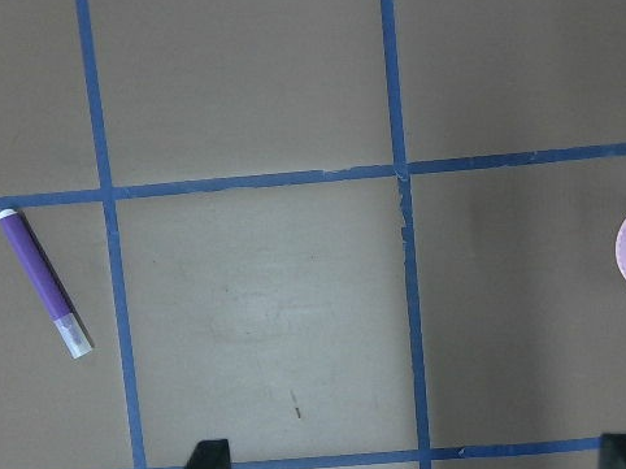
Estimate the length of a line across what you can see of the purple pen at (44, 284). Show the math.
Actual span: about 13.4 cm
Edge pixels: (5, 210), (82, 354)
Span in the image = sqrt((82 - 5)^2 + (354 - 210)^2) = 163 px
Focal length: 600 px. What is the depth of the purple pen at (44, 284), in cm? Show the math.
Depth = focal length * actual span / span in the image = 600 * 13.4 / 163 = 49.3 cm
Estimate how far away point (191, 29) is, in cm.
47.8
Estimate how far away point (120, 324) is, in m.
0.503
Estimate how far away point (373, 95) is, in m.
0.479
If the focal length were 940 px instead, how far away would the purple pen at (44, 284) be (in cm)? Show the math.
Depth = focal length * actual span / span in the image = 940 * 13.4 / 163 = 77.3 cm
